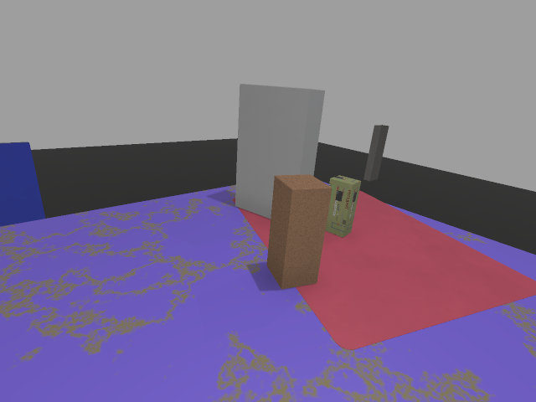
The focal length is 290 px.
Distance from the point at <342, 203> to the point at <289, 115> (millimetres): 153 mm
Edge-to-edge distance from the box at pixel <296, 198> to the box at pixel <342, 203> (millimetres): 108 mm
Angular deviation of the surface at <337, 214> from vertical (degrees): 0 degrees
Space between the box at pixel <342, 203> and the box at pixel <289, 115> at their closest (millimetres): 38 mm
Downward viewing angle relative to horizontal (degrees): 21 degrees
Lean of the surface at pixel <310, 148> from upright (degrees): 0 degrees
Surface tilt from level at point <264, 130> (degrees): 90 degrees
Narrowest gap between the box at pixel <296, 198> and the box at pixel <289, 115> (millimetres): 101 mm
